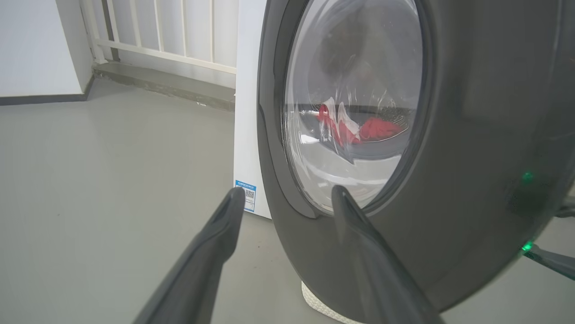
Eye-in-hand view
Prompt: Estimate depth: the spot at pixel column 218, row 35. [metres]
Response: Approximately 1.194 metres.

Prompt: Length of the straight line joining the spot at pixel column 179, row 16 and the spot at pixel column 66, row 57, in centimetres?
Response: Approximately 63.4 centimetres.

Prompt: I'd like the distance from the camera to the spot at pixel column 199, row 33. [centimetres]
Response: Approximately 121.6 centimetres.

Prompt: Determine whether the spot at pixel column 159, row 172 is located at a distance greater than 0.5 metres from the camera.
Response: Yes.

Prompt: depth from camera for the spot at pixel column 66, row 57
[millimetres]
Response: Approximately 1095 millimetres.

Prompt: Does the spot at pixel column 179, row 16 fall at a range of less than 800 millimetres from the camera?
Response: No.

